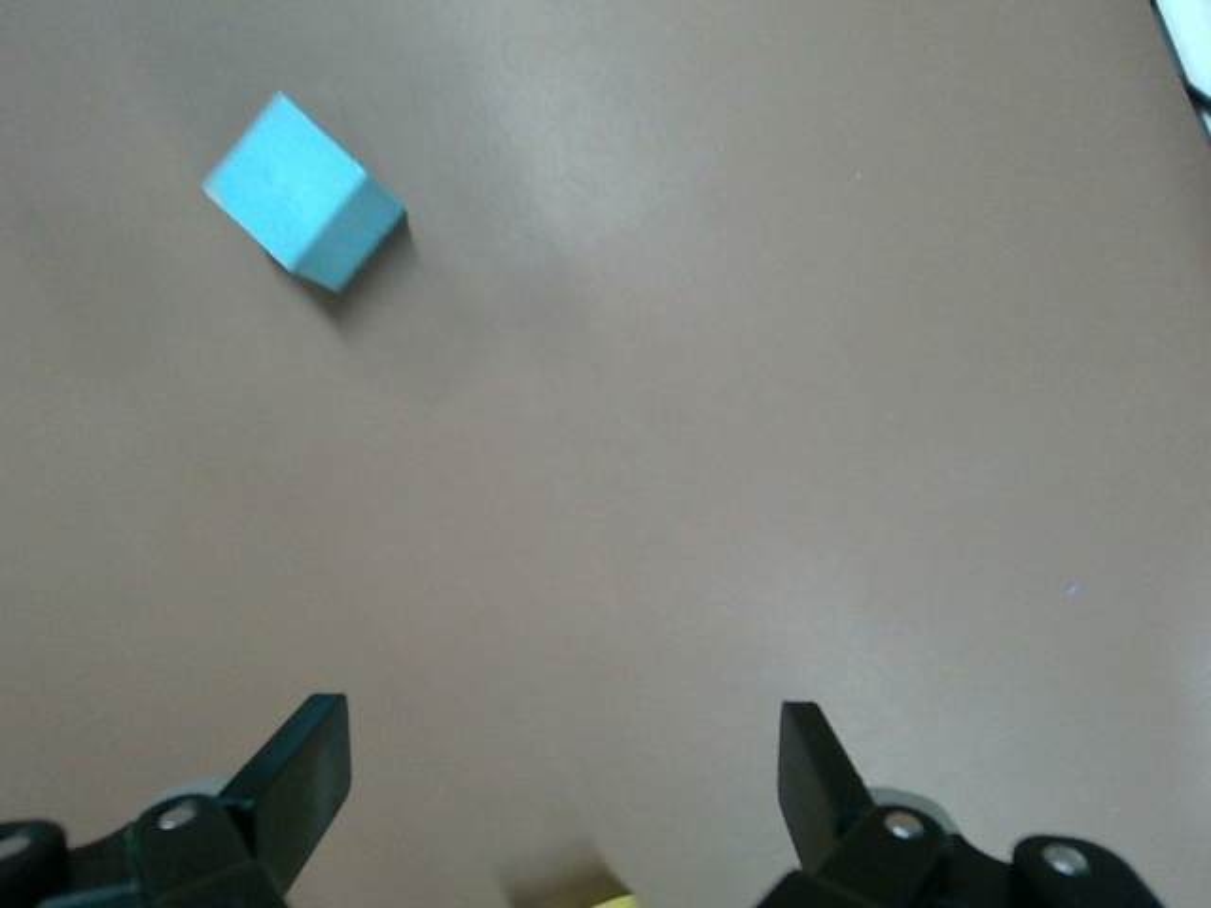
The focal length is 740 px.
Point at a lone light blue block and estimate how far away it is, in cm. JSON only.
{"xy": [299, 195], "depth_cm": 35.0}
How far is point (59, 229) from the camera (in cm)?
42.1
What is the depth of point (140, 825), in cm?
10.3
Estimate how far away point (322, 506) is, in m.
0.423
